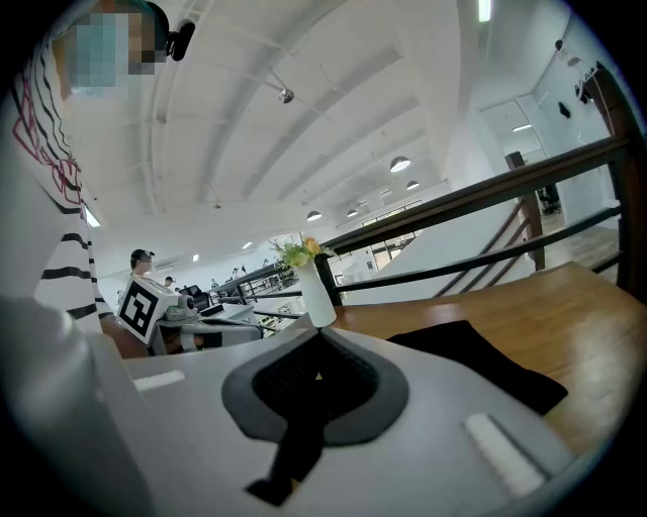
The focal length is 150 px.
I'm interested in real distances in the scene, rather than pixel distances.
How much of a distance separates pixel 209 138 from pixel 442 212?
3581 millimetres

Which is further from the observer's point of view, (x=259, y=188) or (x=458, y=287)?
(x=259, y=188)

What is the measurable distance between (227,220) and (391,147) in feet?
17.099

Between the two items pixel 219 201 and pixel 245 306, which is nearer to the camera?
pixel 245 306

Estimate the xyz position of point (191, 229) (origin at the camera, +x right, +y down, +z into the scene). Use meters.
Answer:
(-3.511, -0.640, 3.458)

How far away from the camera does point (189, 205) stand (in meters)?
3.334

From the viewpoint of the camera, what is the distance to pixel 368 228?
0.576m

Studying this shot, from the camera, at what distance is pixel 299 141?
10.101 feet

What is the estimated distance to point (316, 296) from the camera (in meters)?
0.534

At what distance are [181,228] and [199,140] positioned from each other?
7.928 ft

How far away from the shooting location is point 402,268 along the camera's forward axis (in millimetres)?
1786

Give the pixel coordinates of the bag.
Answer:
[475,358]

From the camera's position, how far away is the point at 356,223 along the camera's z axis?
6.085m

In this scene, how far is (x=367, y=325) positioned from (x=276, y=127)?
11.920 feet

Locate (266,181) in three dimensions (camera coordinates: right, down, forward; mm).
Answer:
(-1524, -2051, 4010)

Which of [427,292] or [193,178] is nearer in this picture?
[427,292]

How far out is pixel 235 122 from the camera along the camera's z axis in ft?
6.596

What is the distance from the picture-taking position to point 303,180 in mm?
4399
